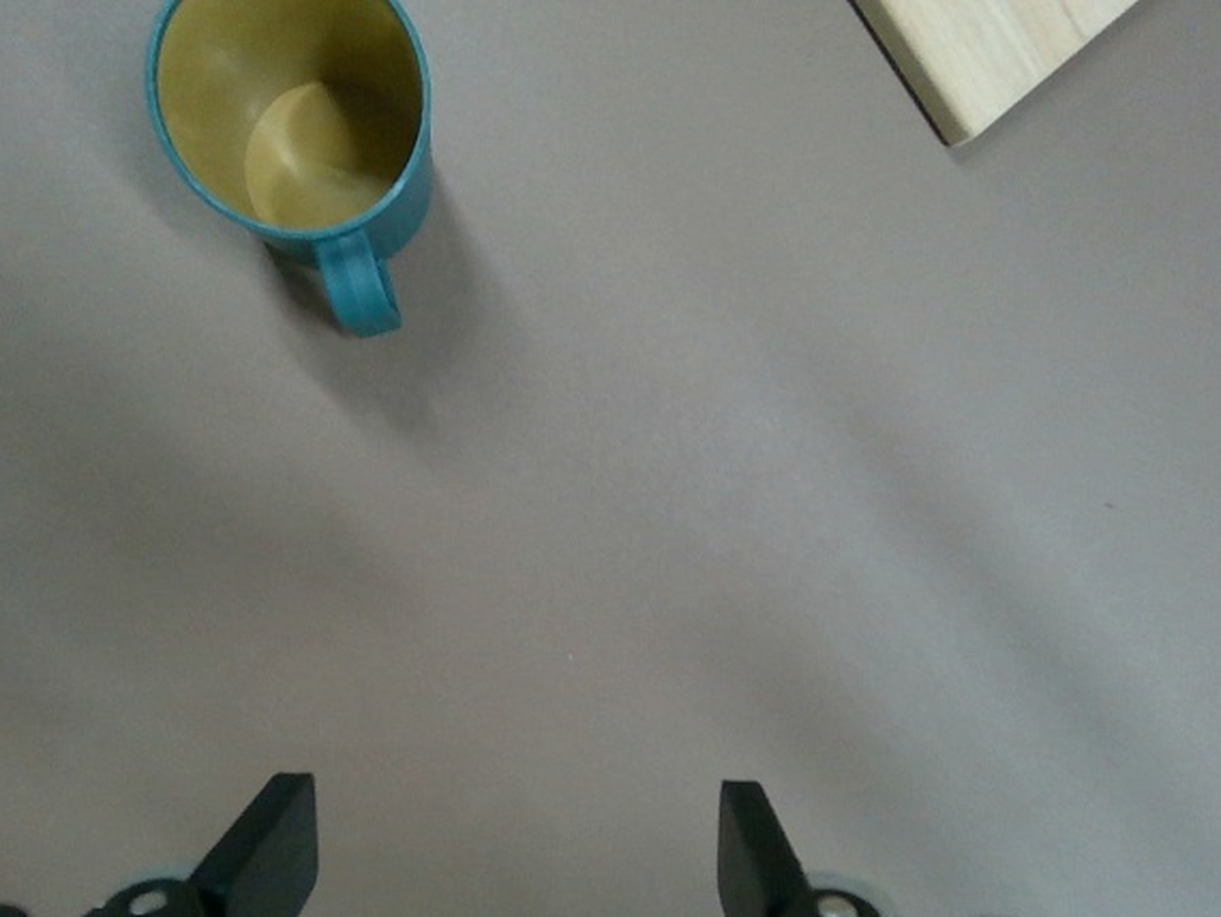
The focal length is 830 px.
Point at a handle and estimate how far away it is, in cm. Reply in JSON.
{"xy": [352, 268], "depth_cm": 26.4}
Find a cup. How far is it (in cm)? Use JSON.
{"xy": [290, 106], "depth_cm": 33.0}
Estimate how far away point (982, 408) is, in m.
0.387
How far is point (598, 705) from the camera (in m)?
0.383
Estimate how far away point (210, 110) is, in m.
0.284
